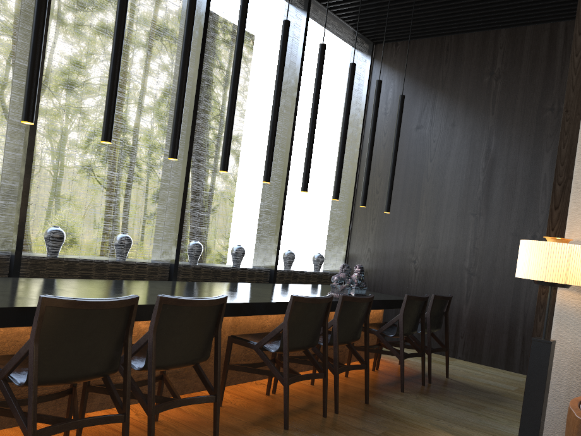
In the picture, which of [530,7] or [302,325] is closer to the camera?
[302,325]

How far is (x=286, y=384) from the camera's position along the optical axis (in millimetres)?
3382

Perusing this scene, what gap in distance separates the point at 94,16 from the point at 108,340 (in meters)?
3.05

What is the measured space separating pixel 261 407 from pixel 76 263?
1.94 metres

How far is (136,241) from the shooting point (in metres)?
4.95

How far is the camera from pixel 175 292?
12.5ft

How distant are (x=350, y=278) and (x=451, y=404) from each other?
1.35m

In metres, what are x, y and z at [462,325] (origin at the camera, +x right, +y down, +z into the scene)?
(2.05, 1.28, 6.57)

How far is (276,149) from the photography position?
21.6ft

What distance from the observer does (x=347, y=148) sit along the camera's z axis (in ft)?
25.5

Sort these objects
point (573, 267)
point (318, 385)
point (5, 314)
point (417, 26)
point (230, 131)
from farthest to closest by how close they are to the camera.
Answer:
point (417, 26)
point (318, 385)
point (230, 131)
point (573, 267)
point (5, 314)

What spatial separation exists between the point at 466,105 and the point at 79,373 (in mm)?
5801

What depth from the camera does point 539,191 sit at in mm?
6235

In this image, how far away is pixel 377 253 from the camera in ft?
24.1

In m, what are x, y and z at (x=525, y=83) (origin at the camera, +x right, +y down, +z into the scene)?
(2.68, -1.54, 6.47)

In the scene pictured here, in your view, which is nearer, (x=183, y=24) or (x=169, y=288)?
(x=169, y=288)

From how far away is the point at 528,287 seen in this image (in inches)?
243

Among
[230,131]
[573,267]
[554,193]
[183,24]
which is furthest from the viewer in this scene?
[183,24]

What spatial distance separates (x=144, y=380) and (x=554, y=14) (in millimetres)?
5717

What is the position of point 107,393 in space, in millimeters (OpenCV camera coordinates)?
(-937, 897, 2811)

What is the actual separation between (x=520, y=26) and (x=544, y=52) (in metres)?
0.44

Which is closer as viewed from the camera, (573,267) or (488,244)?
(573,267)

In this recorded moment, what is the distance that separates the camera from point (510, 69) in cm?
659
